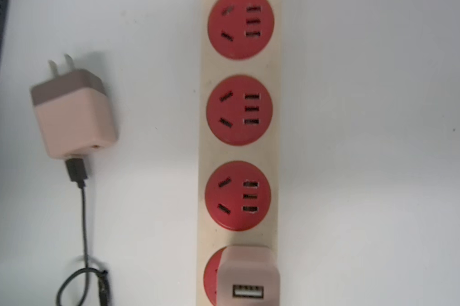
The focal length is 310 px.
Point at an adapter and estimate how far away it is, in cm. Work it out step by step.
Position in the image: (71, 101)
Opposite edges: (36, 117), (106, 95)
Span in pixels = √((106 - 36)² + (117 - 95)²) = 73 px
Physical span ≈ 4.5 cm
Distance from the camera = focal length · physical span / span in pixels = 310 · 4.5 / 73 = 19.1 cm
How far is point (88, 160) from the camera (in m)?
0.218
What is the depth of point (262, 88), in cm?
16.8
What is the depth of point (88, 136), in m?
0.192
